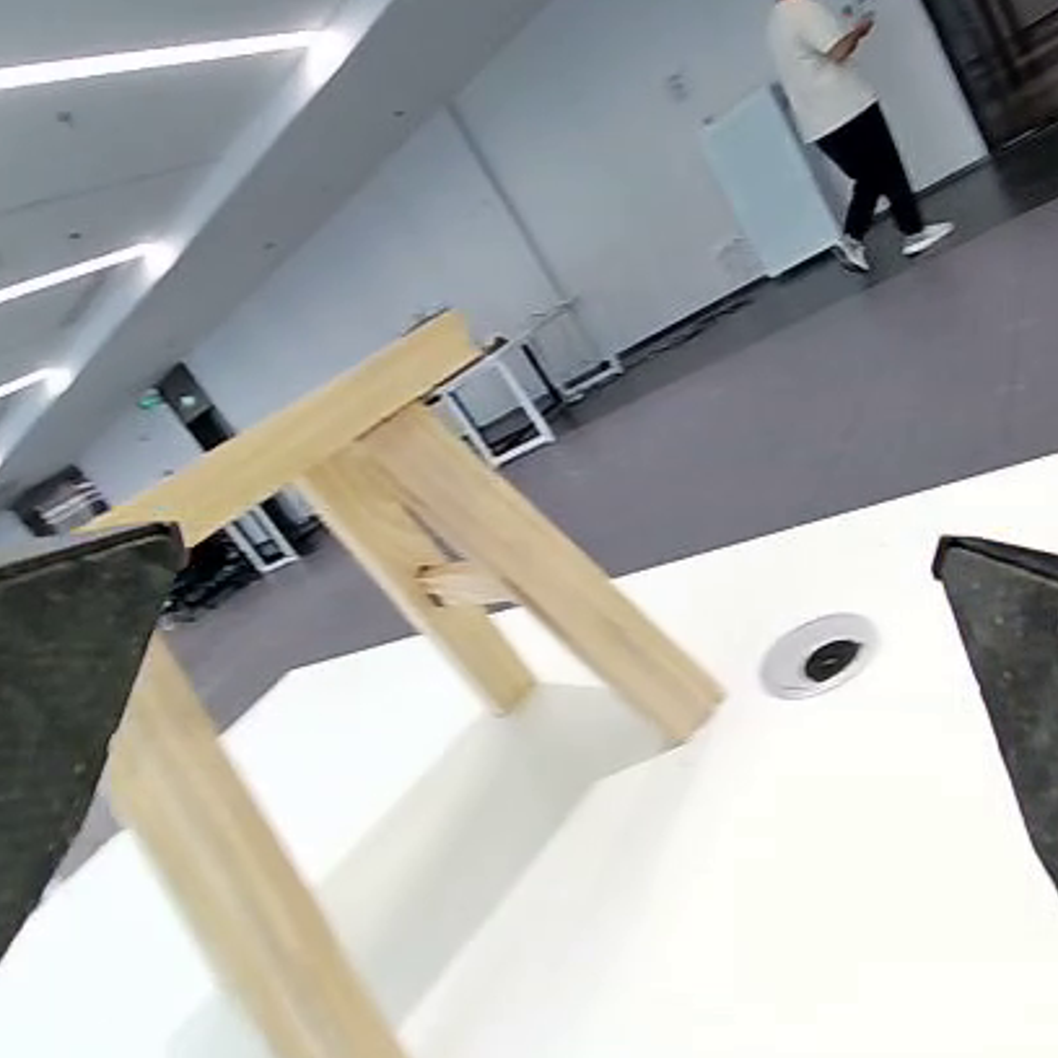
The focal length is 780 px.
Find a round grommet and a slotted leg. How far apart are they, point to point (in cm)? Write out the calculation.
Round grommet: at (823, 652), depth ≈ 37.7 cm
Slotted leg: at (449, 488), depth ≈ 35.4 cm
Offset across the image ≈ 19.2 cm
Depth offset = 37.7 − 35.4 = 2.3 cm
Distance = √(offset across the image² + depth offset²) = √(19.2² + 2.3²) = 19.3 cm
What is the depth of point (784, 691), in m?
0.366
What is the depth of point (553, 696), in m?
0.495
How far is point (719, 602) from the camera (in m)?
0.476
